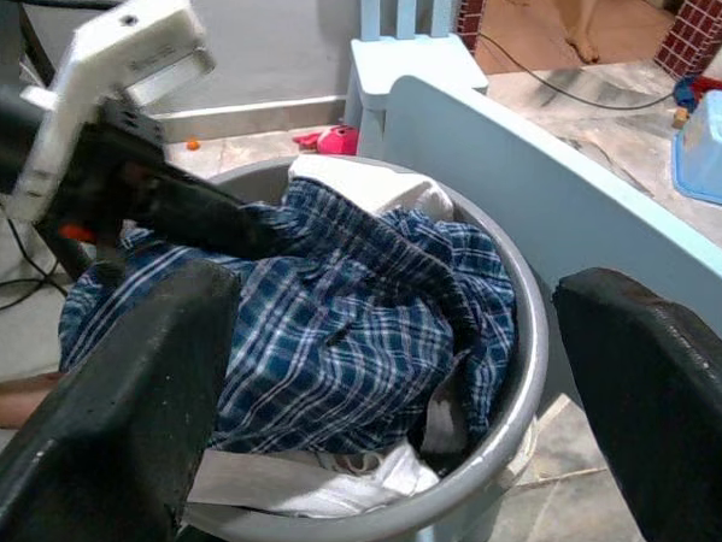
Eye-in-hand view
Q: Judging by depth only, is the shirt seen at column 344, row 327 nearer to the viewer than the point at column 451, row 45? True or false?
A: true
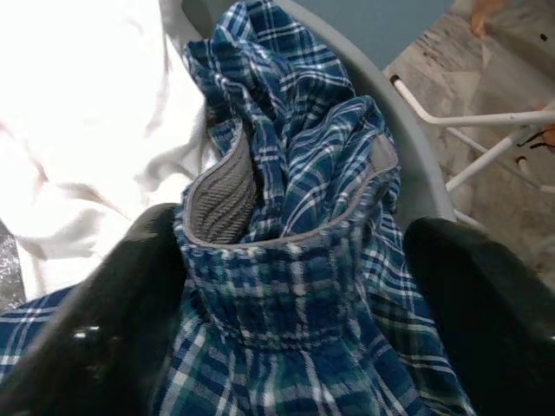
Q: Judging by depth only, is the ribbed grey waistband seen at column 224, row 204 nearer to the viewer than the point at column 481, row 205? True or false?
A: true
